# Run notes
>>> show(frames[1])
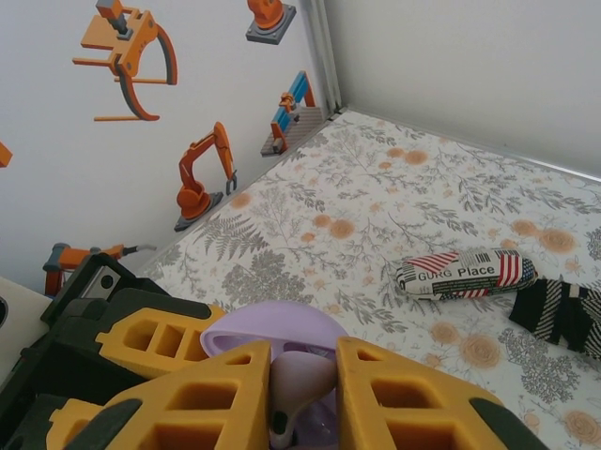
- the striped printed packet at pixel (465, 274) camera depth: 0.448 m.
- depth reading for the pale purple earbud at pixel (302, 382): 0.083 m.
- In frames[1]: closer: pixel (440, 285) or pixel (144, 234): Pixel (440, 285).
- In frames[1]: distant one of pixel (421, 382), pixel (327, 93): Pixel (327, 93).
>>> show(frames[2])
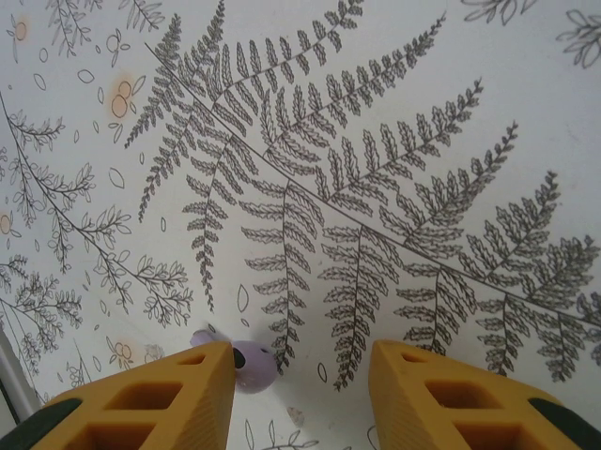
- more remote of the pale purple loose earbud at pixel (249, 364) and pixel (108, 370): Pixel (108, 370).
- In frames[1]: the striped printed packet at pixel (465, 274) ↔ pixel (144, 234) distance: 0.564 m.
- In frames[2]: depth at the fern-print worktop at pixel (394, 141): 0.092 m.
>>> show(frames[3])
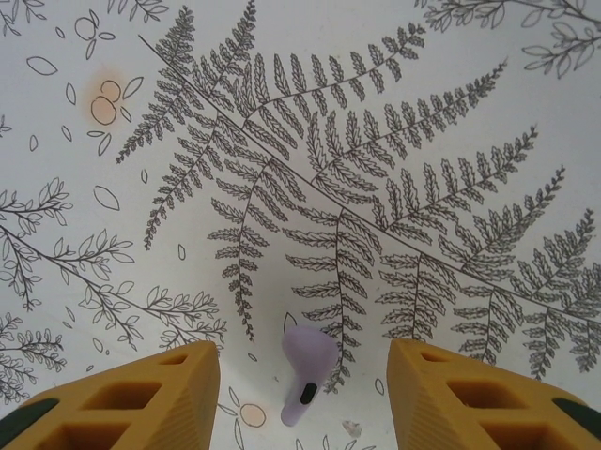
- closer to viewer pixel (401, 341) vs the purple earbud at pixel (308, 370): Pixel (401, 341).
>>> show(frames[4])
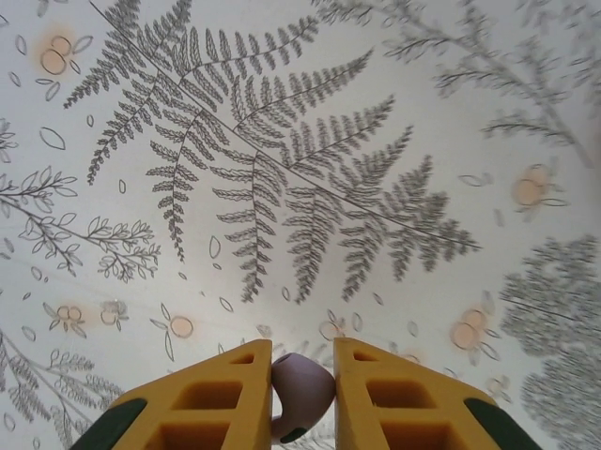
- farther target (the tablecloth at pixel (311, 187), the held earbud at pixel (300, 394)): The tablecloth.
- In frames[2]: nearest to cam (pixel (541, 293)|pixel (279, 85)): Pixel (541, 293).
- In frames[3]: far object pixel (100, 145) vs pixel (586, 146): Pixel (100, 145).
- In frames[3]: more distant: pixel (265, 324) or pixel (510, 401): Pixel (265, 324).
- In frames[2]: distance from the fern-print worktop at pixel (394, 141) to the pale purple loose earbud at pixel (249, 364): 0.073 m.
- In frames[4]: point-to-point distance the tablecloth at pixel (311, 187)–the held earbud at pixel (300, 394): 0.072 m.
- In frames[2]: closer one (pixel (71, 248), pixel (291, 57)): Pixel (291, 57).
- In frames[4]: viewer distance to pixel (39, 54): 0.130 m.
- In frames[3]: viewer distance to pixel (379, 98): 0.099 m.
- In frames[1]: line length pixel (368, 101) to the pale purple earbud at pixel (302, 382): 0.855 m.
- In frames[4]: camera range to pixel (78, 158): 0.134 m.
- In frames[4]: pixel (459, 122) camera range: 0.136 m.
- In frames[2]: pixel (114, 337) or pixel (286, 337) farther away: Pixel (114, 337).
